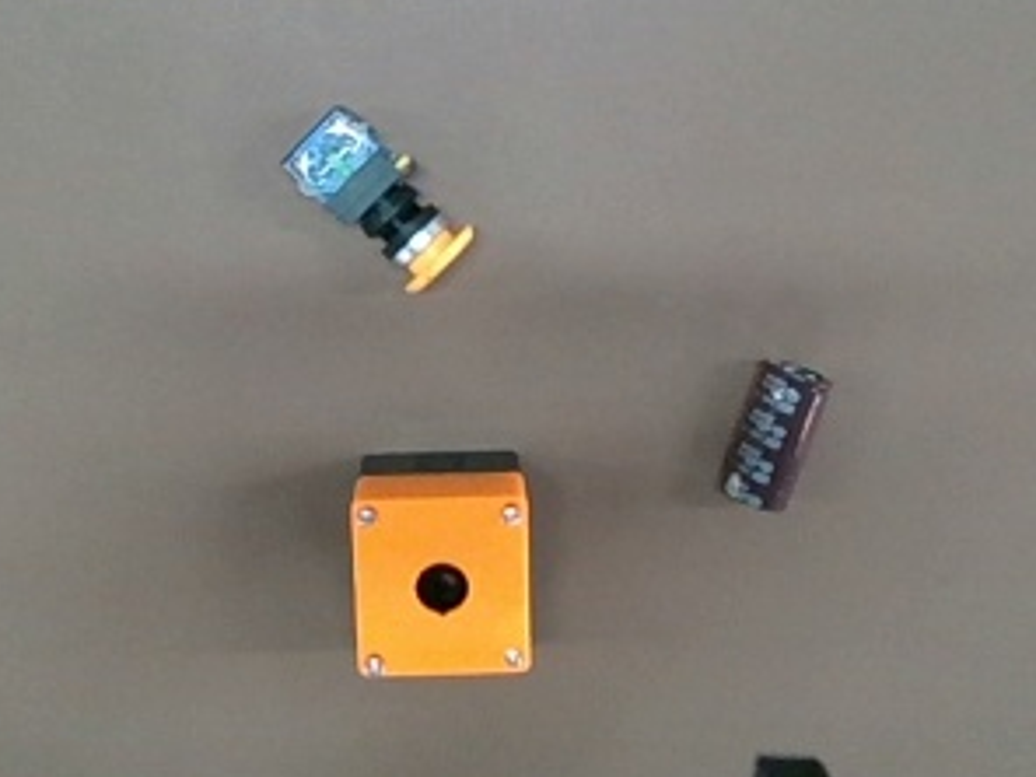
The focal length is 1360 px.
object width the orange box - 7.0 centimeters
